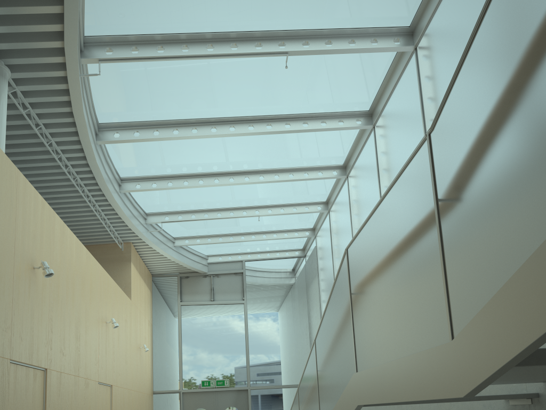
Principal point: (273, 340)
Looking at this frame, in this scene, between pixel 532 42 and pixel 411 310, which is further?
pixel 411 310

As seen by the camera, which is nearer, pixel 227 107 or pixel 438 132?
pixel 438 132

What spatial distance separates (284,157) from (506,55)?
751cm

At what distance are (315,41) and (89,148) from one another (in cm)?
350

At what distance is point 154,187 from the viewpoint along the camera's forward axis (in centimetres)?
918

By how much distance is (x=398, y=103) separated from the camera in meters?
6.48

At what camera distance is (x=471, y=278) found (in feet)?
5.98

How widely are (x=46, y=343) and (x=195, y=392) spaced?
8.00 meters

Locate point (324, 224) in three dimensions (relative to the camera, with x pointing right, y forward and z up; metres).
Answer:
(1.31, 11.39, 2.92)

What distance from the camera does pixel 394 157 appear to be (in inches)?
263

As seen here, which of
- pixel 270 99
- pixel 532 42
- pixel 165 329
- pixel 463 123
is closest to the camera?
pixel 532 42

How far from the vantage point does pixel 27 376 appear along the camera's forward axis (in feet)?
16.4

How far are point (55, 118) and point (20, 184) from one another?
64.3 inches

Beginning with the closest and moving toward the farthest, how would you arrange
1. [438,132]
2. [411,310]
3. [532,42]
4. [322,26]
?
[532,42] < [438,132] < [411,310] < [322,26]

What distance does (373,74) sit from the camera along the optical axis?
6.59 m

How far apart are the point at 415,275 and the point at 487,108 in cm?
85

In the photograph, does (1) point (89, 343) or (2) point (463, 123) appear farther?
(1) point (89, 343)

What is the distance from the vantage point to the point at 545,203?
4.56 ft

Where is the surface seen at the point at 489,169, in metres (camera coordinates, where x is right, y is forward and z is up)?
(0.80, 1.68, 0.63)

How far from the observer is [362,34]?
578 cm

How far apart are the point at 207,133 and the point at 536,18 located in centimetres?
654

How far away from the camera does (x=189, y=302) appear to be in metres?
13.6

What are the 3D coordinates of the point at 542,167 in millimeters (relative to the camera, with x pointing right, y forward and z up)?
(832, 1400, 534)
